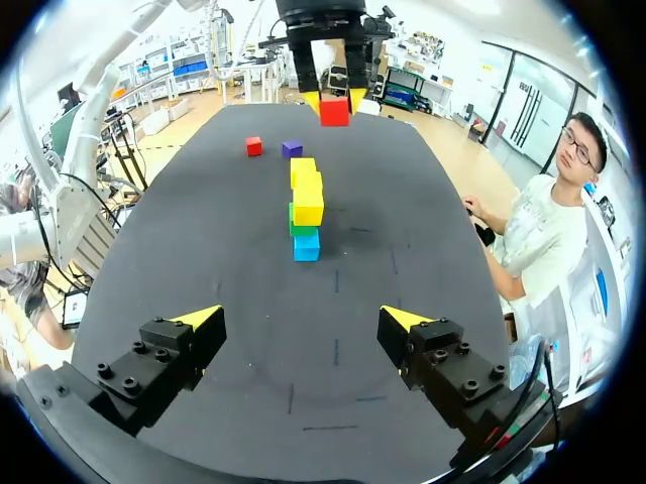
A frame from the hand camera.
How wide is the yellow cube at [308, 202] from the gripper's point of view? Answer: 3.1 cm
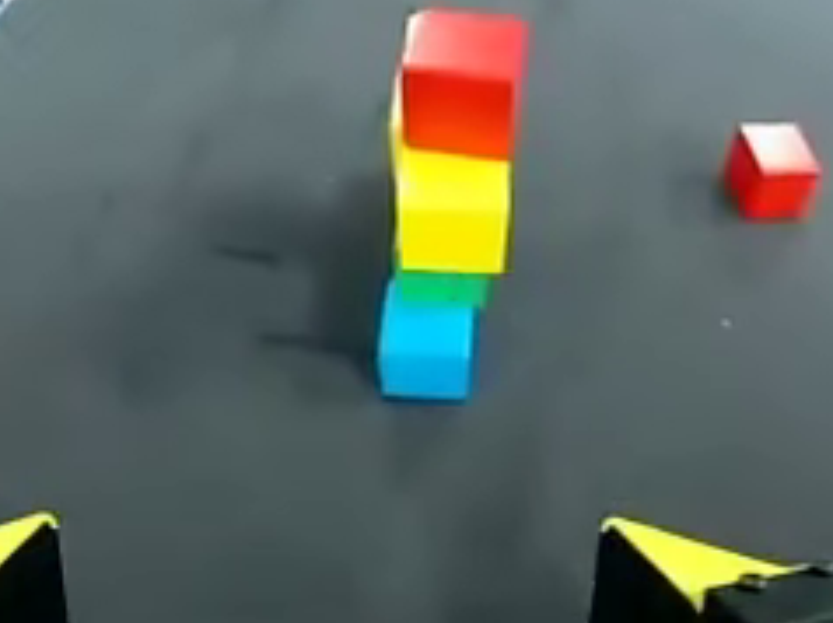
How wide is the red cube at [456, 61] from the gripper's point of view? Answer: 3.2 cm
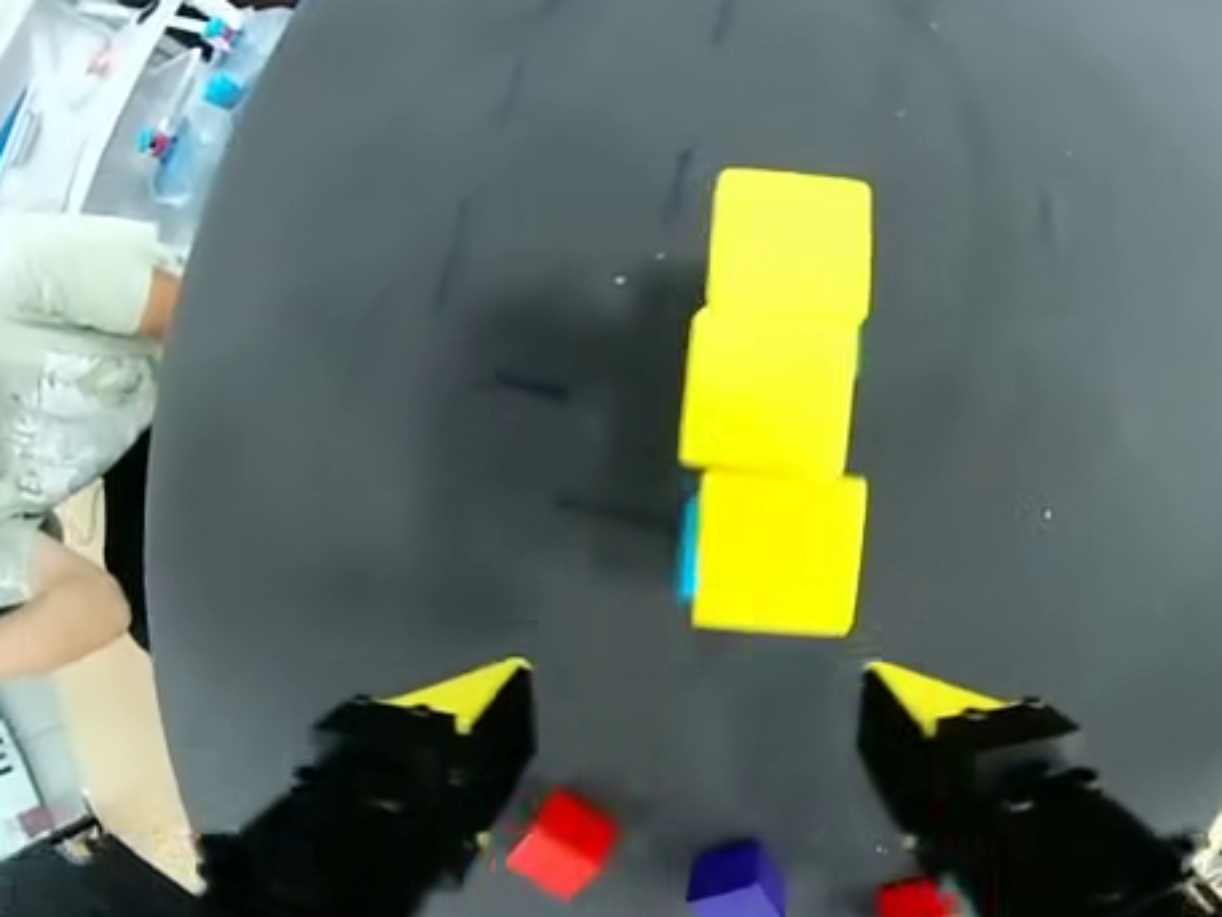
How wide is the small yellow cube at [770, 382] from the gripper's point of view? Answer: 3.1 cm
